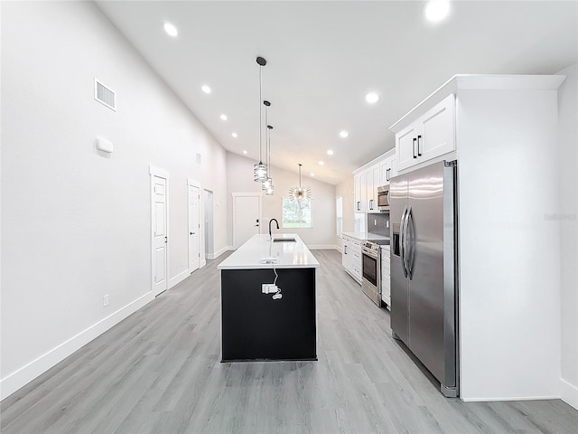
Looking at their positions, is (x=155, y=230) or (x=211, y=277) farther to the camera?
(x=211, y=277)

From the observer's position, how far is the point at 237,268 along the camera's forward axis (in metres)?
2.65

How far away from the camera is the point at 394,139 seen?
4598mm

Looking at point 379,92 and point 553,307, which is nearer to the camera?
point 553,307

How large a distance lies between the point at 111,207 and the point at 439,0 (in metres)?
3.86

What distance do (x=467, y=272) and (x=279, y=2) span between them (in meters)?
2.67

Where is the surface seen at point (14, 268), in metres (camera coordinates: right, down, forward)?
(-2.15, 0.40, 2.26)

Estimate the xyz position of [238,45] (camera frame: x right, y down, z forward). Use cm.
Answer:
(-60, -204, 343)

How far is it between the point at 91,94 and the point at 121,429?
3243mm

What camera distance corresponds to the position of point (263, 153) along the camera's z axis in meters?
8.98

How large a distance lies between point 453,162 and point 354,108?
215 cm

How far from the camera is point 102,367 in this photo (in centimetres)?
256

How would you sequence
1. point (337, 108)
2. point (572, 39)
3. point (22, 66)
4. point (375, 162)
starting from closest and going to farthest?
point (572, 39), point (22, 66), point (337, 108), point (375, 162)

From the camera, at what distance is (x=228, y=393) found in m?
2.17

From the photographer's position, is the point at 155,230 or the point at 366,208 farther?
the point at 366,208

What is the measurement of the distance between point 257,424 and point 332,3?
3133 millimetres

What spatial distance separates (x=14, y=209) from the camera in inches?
89.0

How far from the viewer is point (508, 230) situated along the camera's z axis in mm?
2078

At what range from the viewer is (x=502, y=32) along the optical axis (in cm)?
195

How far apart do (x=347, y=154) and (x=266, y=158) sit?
410 cm

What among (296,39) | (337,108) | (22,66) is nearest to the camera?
(22,66)

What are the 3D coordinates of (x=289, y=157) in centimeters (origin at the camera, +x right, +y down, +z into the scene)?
(1, -172, 838)

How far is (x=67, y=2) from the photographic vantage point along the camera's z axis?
285 centimetres
